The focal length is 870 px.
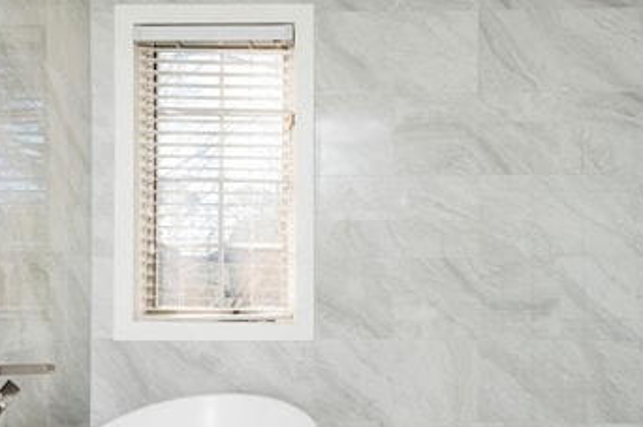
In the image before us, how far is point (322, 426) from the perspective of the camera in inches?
128

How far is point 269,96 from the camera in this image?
344 cm

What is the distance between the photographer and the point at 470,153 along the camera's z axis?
3297mm

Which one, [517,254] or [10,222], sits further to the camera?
[517,254]

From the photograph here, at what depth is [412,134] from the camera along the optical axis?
131 inches

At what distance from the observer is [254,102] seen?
344 cm

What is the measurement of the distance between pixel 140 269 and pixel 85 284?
21 centimetres

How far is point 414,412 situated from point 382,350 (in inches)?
10.2

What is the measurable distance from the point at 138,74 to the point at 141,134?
233 millimetres

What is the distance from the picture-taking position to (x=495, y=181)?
3284mm

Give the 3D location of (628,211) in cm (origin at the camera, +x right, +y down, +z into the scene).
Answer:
(115, -1, 324)

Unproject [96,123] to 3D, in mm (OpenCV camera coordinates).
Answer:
(-862, -344, 3405)

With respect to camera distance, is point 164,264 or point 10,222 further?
point 164,264

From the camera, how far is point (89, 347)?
10.9 feet

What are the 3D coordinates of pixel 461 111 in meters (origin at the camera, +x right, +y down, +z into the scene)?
(0.53, -0.38, 3.31)

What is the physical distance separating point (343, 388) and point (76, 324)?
3.32 ft

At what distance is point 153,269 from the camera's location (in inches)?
135

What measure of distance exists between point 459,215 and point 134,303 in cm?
128

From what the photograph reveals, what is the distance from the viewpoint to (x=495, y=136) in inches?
130

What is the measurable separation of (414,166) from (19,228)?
142 cm
